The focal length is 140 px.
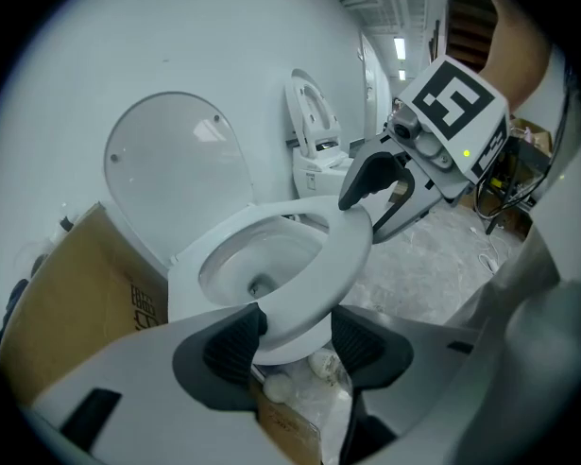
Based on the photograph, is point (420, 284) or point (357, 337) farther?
point (420, 284)

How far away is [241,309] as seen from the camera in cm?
7.7

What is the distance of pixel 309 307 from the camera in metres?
0.095

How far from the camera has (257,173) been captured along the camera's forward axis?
2.480ft

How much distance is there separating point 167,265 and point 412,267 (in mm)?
1095

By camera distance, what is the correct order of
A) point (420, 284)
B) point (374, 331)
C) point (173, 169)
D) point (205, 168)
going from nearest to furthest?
1. point (374, 331)
2. point (173, 169)
3. point (205, 168)
4. point (420, 284)

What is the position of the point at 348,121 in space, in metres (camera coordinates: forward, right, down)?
(1.468, 0.721, -1.415)

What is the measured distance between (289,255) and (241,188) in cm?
27.1

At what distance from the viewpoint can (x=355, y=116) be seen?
162.8 cm

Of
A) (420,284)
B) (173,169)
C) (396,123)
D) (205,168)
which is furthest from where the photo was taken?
(420,284)

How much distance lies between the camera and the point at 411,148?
10.3 centimetres

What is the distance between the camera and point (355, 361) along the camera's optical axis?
5.7cm

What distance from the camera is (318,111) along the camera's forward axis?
74.0 centimetres

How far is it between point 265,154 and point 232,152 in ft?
1.408

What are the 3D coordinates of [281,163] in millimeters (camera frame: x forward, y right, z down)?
(871, -56, -450)

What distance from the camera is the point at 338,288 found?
0.326 feet

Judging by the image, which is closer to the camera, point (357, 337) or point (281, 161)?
point (357, 337)

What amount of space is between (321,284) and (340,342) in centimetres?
4.4

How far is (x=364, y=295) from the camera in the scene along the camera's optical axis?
615mm

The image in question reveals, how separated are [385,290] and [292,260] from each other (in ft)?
1.746

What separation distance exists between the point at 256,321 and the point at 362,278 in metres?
0.747

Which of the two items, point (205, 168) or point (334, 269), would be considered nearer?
point (334, 269)

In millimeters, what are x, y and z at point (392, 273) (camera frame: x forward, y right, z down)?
(664, 558, 226)
